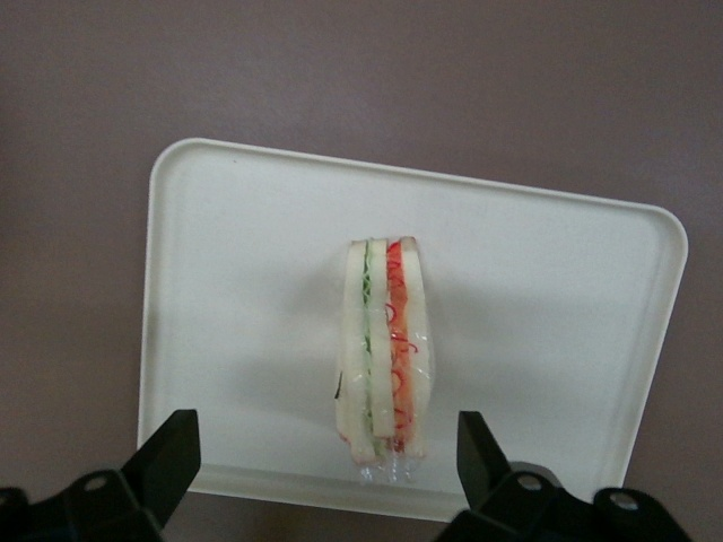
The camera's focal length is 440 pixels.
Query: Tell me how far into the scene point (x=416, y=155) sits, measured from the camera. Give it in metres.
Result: 0.307 m
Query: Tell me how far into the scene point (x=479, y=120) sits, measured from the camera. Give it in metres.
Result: 0.303 m
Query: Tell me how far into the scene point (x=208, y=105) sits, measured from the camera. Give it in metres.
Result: 0.300 m
